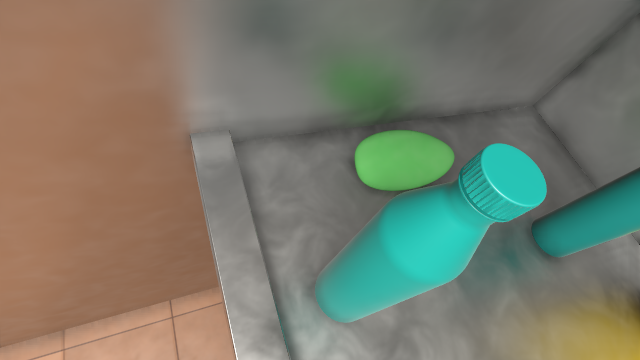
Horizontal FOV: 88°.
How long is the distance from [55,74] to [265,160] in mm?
241

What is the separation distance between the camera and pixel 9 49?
26.2cm

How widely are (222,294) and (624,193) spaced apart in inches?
18.88

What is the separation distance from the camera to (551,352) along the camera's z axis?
430mm

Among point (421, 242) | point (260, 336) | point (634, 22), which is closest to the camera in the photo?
point (421, 242)

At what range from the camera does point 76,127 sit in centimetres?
35.2

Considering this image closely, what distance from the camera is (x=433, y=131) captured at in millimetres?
582

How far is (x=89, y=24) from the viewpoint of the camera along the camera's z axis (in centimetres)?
26.6

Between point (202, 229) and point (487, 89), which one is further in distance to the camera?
point (202, 229)

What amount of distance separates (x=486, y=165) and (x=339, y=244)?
11.27 inches

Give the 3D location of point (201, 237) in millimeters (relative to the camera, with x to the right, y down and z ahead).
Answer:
(-261, 126, 730)

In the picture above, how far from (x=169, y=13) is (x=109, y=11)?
4.4cm

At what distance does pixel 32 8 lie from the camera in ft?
0.797

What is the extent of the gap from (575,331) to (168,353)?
107.3 cm

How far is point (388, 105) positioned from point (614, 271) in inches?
17.54

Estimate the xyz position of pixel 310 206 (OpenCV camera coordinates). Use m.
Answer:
(-0.013, 0.036, 0.446)

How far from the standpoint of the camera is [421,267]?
0.696ft

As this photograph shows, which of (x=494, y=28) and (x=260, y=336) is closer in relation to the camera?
(x=260, y=336)

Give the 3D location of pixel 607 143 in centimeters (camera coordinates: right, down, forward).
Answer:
(51.0, -6.5, 58.9)

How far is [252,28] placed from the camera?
318 mm

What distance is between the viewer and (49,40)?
0.266 meters

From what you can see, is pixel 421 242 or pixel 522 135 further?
pixel 522 135

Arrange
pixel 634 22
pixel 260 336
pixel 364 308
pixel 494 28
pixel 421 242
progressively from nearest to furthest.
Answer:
1. pixel 421 242
2. pixel 364 308
3. pixel 260 336
4. pixel 494 28
5. pixel 634 22
